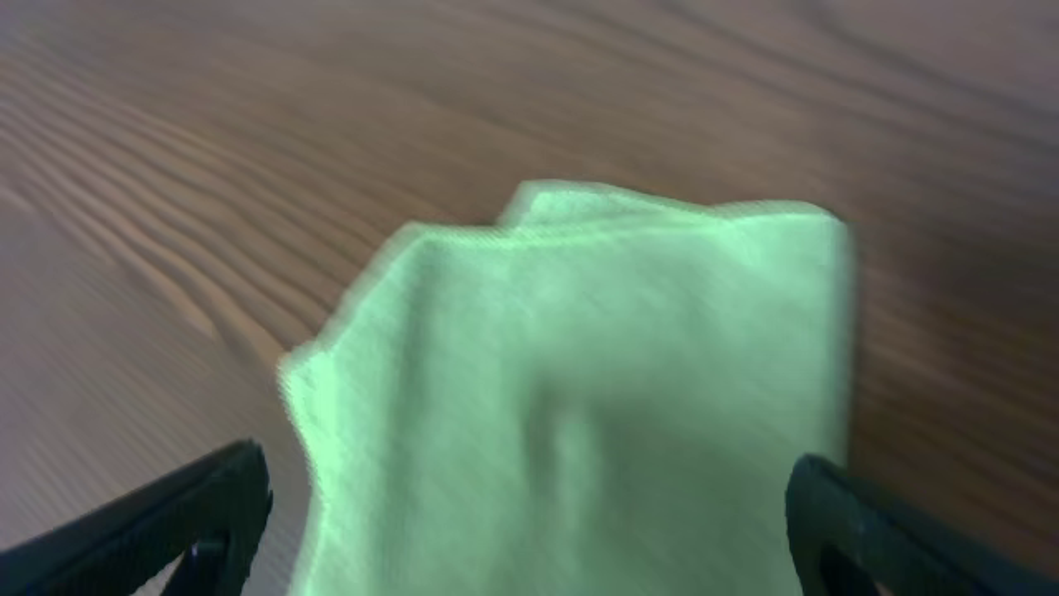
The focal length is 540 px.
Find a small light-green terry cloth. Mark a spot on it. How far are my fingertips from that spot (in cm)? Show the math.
Where the fingertips would meet: pixel (523, 492), depth ≈ 9.5 cm
Small light-green terry cloth: pixel (565, 388), depth ≈ 18.4 cm
Forward = object depth - fingertip depth = 18.4 - 9.5 = 8.9 cm
Right of the fingertips ≈ 1.4 cm
Down from the fingertips ≈ -0.3 cm
Distance = sqrt(forward^2 + right^2 + down^2) = sqrt(8.9^2 + 1.4^2 + (-0.3)^2) = 9.0 cm
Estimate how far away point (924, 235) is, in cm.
17.5
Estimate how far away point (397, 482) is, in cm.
18.6
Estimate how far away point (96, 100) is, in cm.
31.1
